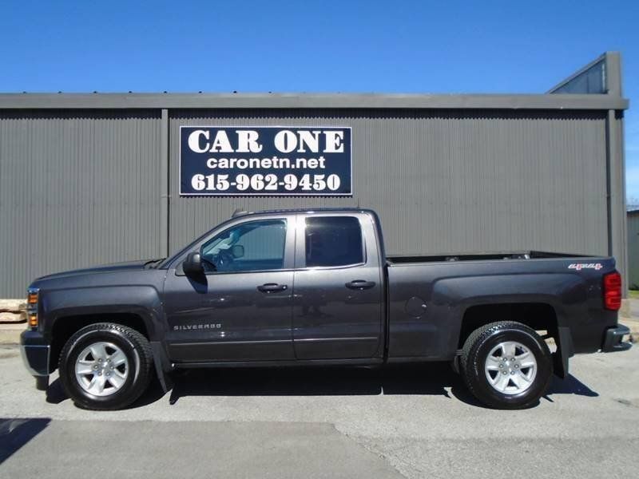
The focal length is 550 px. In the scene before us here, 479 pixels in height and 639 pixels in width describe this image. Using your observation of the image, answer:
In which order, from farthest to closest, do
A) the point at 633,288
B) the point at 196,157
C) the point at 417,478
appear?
the point at 633,288 → the point at 196,157 → the point at 417,478

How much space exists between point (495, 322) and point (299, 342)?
2.07m

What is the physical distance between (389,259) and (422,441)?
7.76 ft

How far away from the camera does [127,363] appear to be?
547cm

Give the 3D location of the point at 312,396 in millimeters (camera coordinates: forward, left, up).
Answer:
(5984, 75, -1723)

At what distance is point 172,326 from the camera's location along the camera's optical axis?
5473 millimetres

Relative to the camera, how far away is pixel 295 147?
10195mm

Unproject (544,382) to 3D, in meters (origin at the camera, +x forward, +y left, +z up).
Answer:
(5.50, -2.27, -1.45)

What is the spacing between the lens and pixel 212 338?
215 inches

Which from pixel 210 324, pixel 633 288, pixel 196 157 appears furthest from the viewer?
pixel 633 288

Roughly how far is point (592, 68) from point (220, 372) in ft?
30.5

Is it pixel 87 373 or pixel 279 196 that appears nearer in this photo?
pixel 87 373

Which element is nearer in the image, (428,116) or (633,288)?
(428,116)

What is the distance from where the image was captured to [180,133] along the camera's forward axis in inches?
401

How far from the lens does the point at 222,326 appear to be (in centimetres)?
546

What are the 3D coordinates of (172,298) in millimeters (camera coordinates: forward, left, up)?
(5469, 1471, -597)

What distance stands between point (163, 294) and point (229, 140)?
5280 millimetres

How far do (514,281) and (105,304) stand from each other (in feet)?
13.5

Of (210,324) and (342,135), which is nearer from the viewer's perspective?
(210,324)

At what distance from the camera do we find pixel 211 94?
10.2 metres

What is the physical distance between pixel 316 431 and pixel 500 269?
2.44m

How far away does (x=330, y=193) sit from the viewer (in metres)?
10.2

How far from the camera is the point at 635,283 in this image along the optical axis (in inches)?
851
